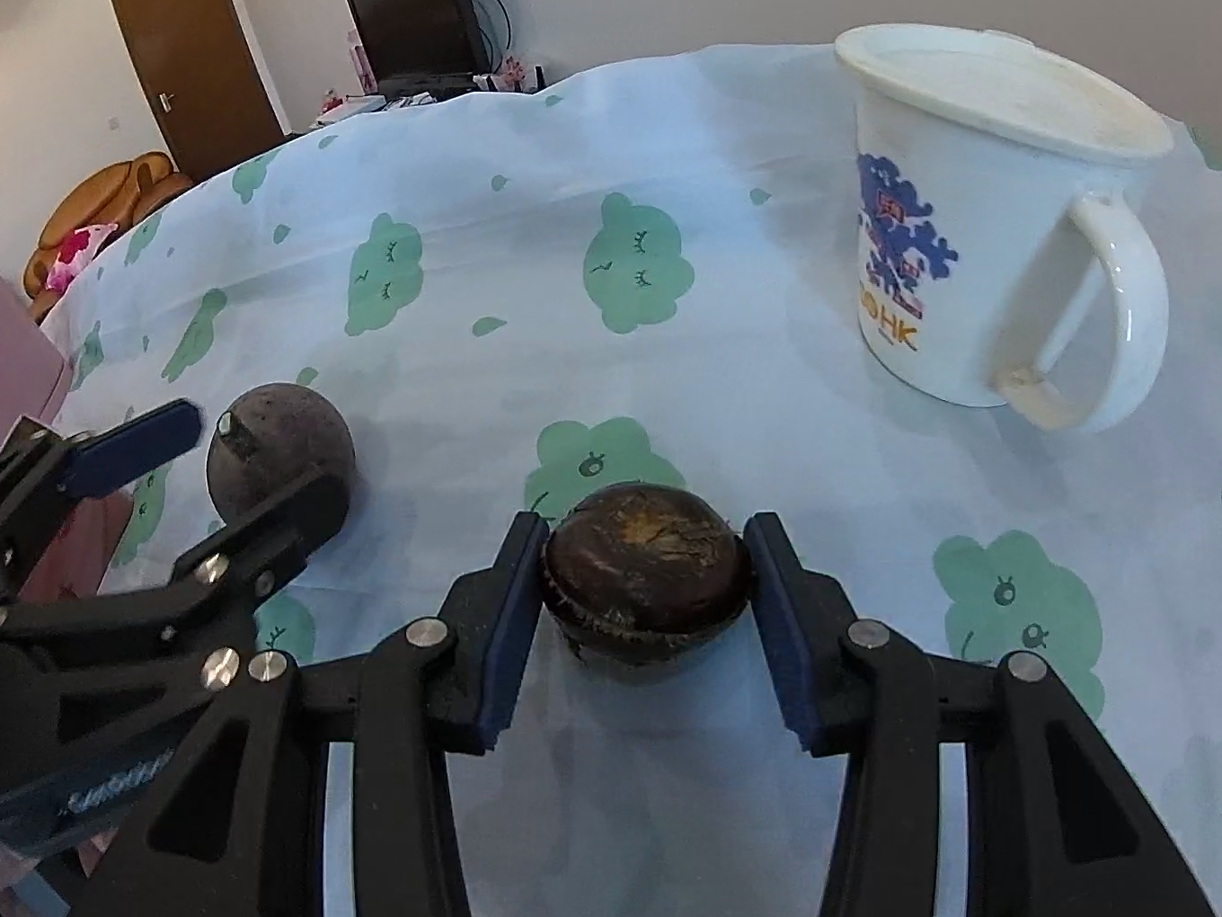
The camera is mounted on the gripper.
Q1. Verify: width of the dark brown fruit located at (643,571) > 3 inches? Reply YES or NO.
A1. NO

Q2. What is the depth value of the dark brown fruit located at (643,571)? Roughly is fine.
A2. 4 inches

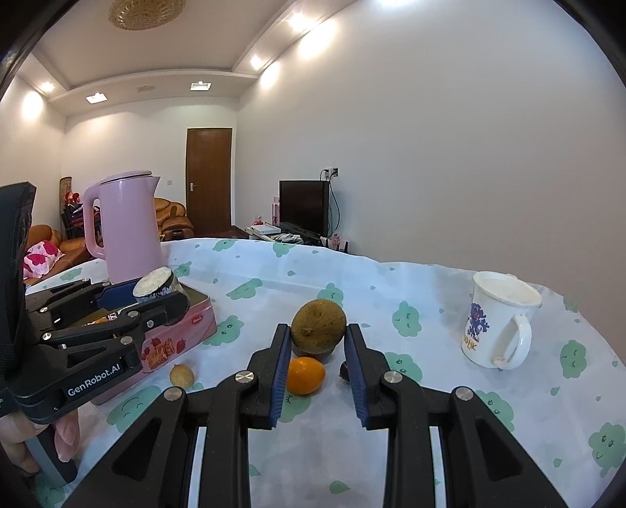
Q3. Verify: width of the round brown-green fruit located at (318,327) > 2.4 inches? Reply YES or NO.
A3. NO

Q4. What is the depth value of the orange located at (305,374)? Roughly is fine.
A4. 8 inches

